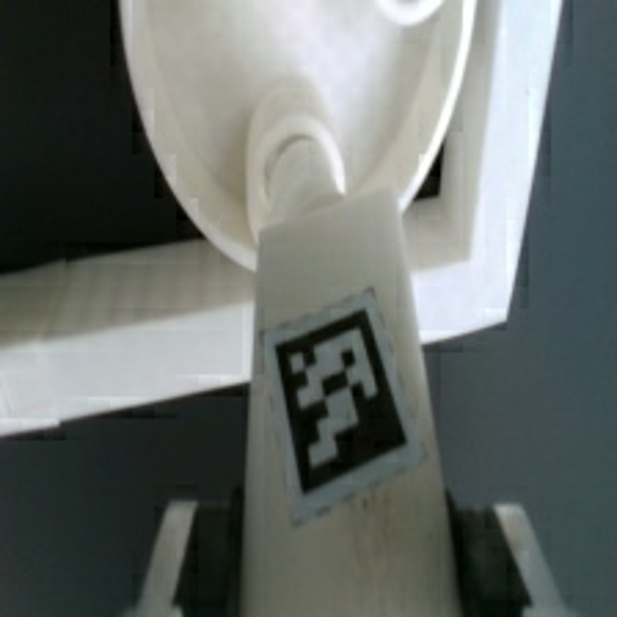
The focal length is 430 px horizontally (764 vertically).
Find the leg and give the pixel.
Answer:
[337,359]

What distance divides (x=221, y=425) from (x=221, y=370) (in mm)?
55

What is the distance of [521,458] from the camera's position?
25.2 cm

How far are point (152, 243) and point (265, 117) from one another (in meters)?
0.067

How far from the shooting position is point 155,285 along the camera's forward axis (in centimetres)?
16.5

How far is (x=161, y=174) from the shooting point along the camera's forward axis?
168 millimetres

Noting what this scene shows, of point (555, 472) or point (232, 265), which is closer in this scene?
point (232, 265)

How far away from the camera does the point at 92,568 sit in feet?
0.755

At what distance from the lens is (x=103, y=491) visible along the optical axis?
0.706 ft

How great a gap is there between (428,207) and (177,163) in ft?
0.333

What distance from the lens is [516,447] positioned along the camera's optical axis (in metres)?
0.248

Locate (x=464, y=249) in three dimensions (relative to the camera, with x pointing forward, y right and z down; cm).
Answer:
(16.4, 5.7, -1.2)

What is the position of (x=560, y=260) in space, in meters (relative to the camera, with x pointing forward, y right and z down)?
(0.209, 0.118, -0.012)

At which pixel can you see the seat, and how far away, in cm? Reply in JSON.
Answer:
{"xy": [221, 139], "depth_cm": 14.9}

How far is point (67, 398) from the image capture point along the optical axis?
0.158 m

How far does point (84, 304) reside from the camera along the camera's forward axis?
0.529 ft

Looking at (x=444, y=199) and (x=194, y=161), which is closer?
(x=194, y=161)

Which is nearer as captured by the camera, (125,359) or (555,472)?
(125,359)

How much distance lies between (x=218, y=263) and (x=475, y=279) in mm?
99
